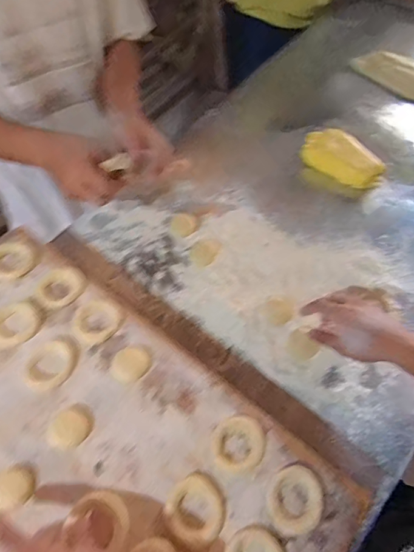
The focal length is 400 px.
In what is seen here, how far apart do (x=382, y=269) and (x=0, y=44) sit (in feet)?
2.310

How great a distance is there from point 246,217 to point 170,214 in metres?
0.138

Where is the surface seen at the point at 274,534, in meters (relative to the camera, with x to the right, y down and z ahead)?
(0.072, 0.277, 0.430)

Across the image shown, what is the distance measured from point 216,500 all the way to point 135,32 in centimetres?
79.7

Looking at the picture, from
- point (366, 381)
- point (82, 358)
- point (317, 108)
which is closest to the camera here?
point (82, 358)

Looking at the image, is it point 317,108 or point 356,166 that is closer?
point 356,166

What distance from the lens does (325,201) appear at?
29.54 inches

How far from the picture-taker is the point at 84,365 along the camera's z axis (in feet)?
1.706

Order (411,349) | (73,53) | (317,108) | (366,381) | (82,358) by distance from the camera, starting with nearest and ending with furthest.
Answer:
(411,349) → (82,358) → (366,381) → (73,53) → (317,108)

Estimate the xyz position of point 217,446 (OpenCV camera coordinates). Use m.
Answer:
(0.013, 0.202, 0.476)

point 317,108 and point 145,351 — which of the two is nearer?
point 145,351

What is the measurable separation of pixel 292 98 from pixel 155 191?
490mm

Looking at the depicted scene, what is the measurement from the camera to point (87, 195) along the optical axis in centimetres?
60.8

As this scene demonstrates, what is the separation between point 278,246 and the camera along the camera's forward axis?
68.5 cm

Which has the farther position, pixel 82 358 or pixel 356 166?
pixel 356 166

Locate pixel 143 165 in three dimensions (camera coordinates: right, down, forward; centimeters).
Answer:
(-10.0, -17.4, 63.0)

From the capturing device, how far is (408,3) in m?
1.080

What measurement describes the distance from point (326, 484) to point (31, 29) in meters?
0.774

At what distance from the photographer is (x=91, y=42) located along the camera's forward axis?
70.7 centimetres

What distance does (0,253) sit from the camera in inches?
23.68

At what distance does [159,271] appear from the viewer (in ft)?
2.216

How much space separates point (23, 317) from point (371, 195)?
0.629 meters

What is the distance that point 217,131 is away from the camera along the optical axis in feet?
3.777
